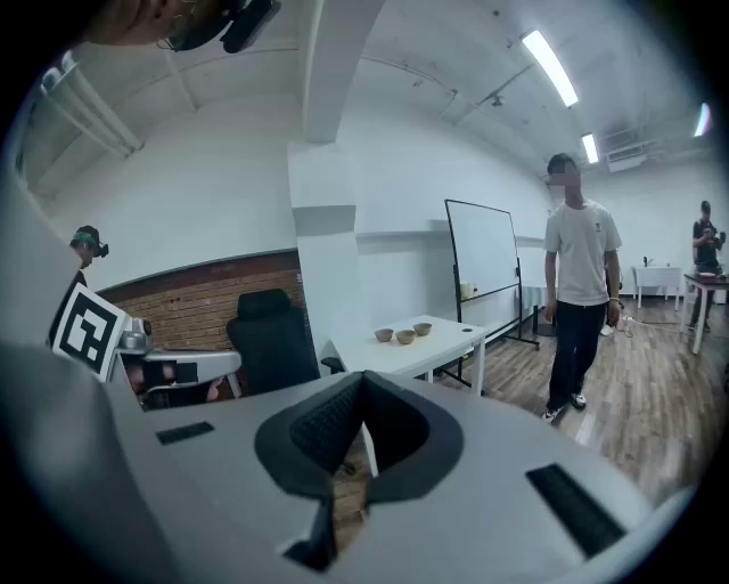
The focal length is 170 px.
Q1. closer to camera: the point at (422, 260) or the white counter at pixel (440, 348)? Tell me briefly.
A1. The white counter at pixel (440, 348) is nearer.

Q2. The point at (429, 134) to the point at (492, 370), how far? Tell me briefly.
A2. That's roughly 103.1 inches.

